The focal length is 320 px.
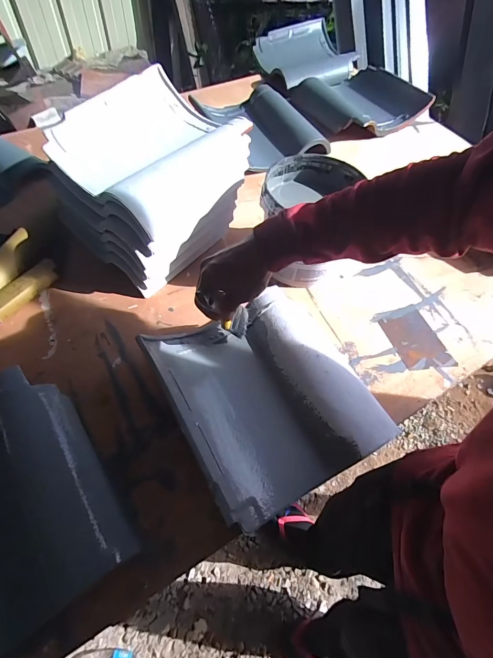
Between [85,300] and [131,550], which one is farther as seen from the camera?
[85,300]

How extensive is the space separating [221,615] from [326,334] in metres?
0.985

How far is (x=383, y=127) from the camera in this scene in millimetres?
1017

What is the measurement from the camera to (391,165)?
1142 millimetres

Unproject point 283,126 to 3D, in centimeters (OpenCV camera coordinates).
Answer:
(10.6, -58.6, 92.8)

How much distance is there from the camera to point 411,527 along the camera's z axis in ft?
1.492

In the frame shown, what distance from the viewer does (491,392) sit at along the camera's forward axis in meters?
1.445

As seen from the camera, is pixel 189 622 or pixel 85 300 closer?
pixel 85 300

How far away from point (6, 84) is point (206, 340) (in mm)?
1718

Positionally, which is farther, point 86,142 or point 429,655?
point 86,142

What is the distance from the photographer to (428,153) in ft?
3.751

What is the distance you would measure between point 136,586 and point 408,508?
15.15 inches

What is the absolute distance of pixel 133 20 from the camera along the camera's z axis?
4.899 ft

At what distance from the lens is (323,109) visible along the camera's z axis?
1084 millimetres

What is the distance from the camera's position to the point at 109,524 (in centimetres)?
41.8

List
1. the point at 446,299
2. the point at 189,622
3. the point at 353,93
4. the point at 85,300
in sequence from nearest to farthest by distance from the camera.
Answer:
the point at 85,300 < the point at 446,299 < the point at 189,622 < the point at 353,93

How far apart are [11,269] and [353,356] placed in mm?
686

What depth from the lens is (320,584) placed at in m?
1.041

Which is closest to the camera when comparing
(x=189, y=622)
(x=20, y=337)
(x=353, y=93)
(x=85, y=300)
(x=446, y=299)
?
(x=20, y=337)

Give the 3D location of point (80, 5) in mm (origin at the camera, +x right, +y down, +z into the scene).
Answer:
(-731, -1423, 1400)

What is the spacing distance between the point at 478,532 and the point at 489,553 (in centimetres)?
1.7

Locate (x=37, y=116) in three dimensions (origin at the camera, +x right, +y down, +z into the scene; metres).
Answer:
(-0.850, -0.862, 1.287)

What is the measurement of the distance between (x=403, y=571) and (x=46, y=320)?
2.352ft
